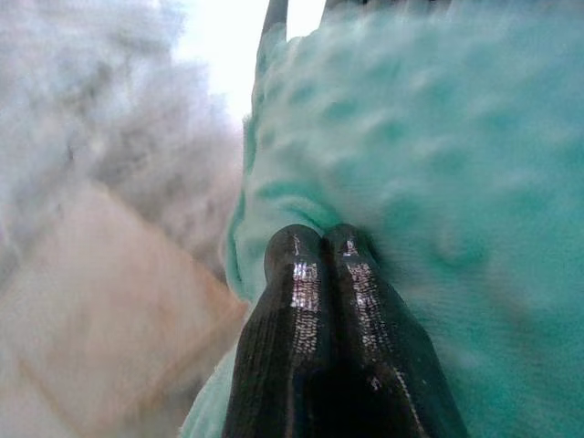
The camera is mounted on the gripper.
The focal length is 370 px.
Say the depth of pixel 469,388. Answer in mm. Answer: 76 mm.
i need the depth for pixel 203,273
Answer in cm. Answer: 51.0 cm.
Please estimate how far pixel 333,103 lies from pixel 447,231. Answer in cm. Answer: 6.2 cm.
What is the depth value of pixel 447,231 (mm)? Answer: 92 mm.
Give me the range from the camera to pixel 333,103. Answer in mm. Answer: 128 mm.
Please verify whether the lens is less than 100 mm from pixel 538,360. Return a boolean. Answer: True
